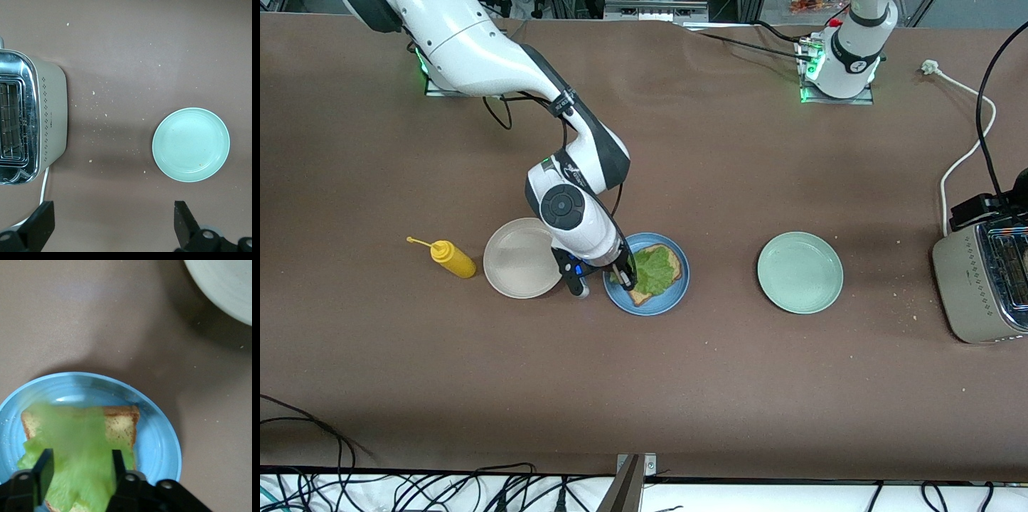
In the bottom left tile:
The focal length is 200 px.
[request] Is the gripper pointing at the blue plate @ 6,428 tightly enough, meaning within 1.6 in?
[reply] No
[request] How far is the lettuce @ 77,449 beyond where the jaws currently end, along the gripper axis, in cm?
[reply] About 2.2 cm.
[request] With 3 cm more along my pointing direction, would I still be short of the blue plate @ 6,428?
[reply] Yes
